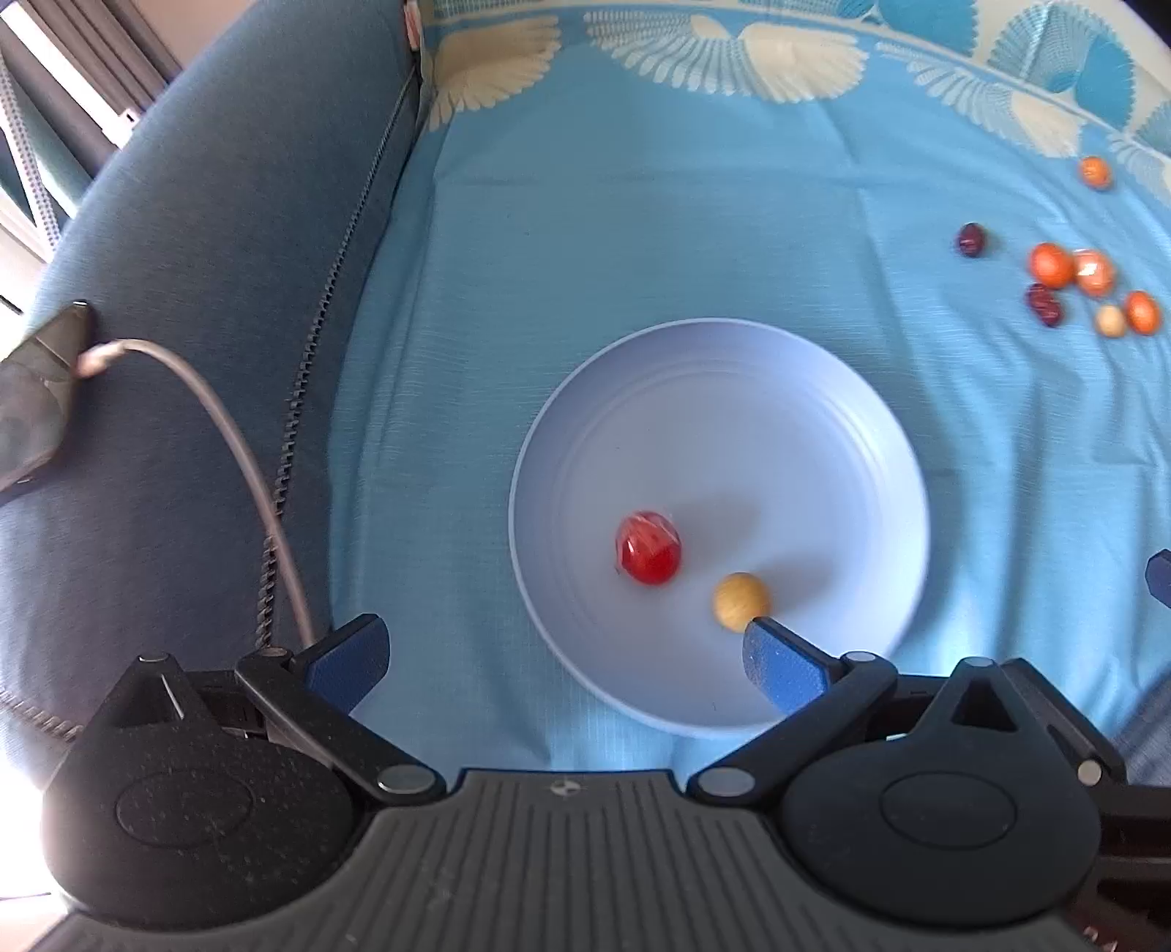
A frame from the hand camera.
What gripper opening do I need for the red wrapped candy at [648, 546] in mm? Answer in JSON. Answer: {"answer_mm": 28}
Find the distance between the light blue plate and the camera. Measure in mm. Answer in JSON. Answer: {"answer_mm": 257}
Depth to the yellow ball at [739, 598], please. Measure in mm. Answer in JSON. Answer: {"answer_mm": 229}
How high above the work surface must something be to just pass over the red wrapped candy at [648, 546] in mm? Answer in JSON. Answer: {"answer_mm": 20}
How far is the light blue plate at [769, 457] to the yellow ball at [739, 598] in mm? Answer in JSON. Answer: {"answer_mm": 74}
